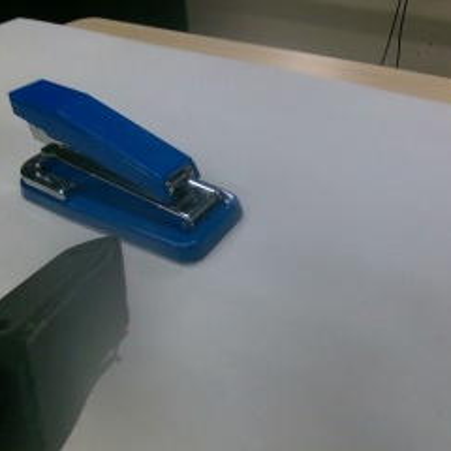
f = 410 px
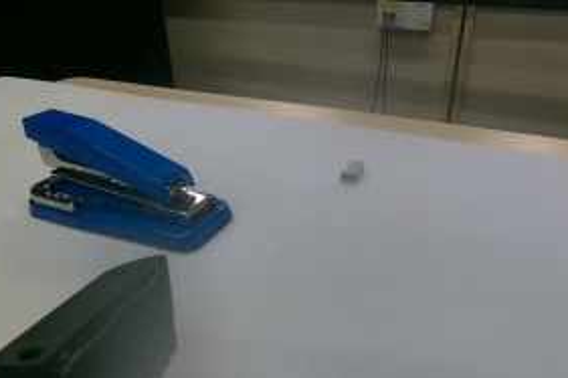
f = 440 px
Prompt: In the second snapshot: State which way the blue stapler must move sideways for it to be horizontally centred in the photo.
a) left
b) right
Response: b)

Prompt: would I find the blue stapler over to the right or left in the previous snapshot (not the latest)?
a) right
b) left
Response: b)

